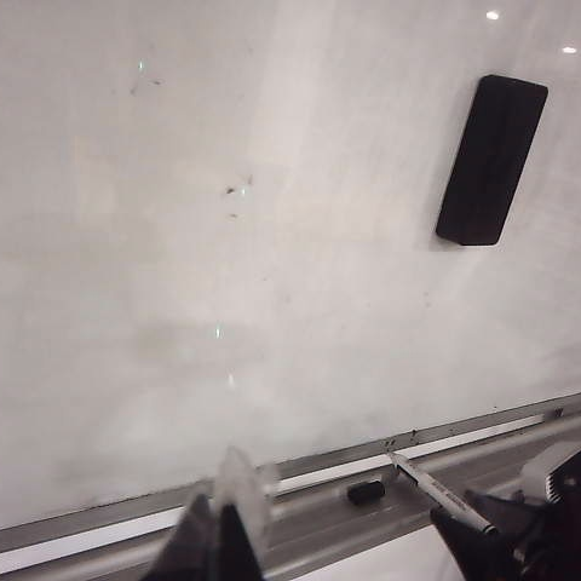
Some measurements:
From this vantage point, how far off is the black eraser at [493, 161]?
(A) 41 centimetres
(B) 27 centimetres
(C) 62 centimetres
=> A
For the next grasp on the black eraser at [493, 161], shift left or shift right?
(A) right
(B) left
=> A
